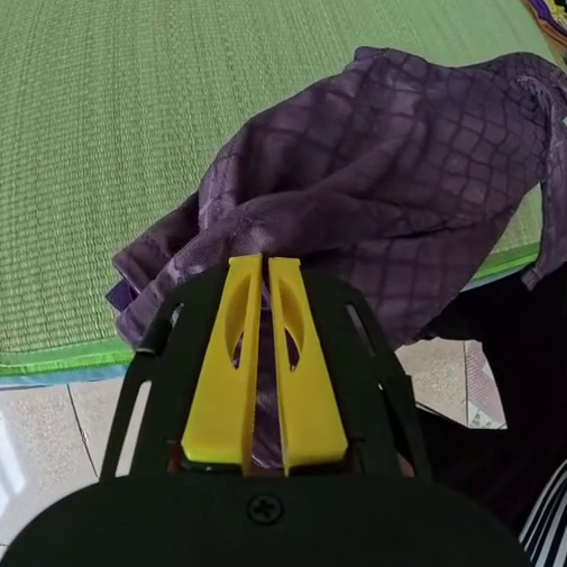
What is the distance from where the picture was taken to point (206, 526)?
45 mm

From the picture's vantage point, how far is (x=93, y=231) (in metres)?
0.263

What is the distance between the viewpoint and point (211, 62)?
0.301 metres

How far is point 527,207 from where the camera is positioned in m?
0.388

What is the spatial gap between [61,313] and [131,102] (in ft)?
0.746

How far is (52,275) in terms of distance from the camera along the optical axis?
0.251 metres

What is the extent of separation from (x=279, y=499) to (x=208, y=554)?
0.64 inches

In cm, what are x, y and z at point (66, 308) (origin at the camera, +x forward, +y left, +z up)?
(25.3, 20.1, -2.4)

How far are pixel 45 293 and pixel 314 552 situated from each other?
1.018 ft

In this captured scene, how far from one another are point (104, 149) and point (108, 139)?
0.039 ft

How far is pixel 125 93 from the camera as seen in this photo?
0.909 feet

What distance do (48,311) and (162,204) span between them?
5.91 inches

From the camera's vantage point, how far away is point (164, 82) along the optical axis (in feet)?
0.945

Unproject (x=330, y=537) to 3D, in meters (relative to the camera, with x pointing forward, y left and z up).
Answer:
(0.045, -0.009, -0.044)

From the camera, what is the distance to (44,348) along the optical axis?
246 mm

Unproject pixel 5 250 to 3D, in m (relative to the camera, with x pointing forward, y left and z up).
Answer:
(0.239, 0.276, 0.030)

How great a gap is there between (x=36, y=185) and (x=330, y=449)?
1.135ft

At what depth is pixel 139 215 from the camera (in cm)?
27.4
